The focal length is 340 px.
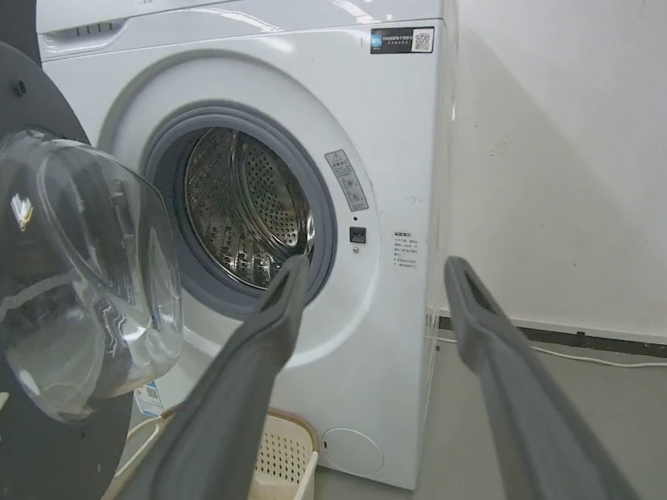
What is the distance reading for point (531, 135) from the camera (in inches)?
30.68

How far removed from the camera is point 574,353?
0.89 metres

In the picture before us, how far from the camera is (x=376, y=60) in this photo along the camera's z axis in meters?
0.36

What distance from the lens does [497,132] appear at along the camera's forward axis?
80.5 centimetres

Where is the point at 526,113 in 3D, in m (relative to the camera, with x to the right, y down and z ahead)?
(0.462, -0.327, 0.766)

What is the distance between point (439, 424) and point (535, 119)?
74.5 centimetres

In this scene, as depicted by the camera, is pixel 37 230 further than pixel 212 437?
Yes

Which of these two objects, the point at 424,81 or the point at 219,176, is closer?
the point at 424,81

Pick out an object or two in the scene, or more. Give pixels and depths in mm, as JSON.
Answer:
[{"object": "machine", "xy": [397, 139], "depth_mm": 382}]

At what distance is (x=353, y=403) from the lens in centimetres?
55.2

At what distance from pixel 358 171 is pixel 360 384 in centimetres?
32.4

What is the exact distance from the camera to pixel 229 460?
6.3 centimetres

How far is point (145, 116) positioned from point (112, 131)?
0.07 m

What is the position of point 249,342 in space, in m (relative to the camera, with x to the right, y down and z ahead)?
(-0.020, 0.022, 0.083)

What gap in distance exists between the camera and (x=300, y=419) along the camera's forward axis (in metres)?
0.59

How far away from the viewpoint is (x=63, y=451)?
1.174 feet

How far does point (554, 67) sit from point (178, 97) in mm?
776
